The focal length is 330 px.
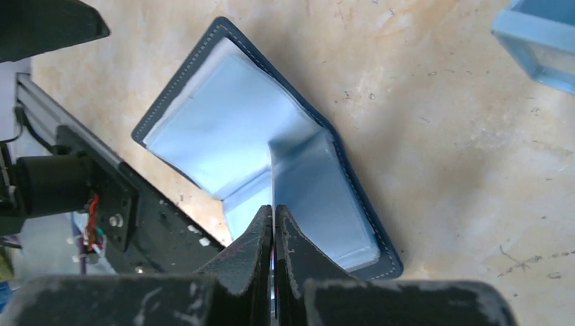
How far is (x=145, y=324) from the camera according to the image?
0.030 meters

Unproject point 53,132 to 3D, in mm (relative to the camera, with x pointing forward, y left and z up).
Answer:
(444, 320, 42)

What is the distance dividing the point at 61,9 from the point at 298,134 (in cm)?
12.5

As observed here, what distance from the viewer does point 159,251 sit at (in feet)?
0.964

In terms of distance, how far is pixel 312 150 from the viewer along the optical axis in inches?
6.93

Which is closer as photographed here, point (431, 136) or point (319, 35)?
point (431, 136)

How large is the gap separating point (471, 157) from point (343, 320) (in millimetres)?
130

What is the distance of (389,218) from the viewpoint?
0.162m

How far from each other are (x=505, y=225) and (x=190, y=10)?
0.782 feet

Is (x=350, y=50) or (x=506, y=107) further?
(x=350, y=50)

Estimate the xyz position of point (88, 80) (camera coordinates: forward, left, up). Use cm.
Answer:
(36.5, 22.2, 9.1)

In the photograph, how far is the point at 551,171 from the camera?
12.2 centimetres

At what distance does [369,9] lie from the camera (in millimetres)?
160

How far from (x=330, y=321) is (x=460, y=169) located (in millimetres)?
131

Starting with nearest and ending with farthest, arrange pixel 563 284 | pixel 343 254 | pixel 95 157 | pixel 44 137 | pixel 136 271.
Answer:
1. pixel 563 284
2. pixel 343 254
3. pixel 136 271
4. pixel 95 157
5. pixel 44 137

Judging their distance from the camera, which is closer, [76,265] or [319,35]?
[319,35]

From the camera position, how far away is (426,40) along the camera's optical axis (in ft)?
0.477

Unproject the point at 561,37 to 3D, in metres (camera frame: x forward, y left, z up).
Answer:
(0.061, -0.050, 0.023)

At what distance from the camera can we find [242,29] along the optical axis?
8.40 inches

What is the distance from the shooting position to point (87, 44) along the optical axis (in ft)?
1.176

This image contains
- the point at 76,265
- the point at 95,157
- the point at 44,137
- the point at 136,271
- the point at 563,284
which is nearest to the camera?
the point at 563,284

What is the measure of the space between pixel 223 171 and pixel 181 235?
3.99 inches

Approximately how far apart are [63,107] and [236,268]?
1.475ft
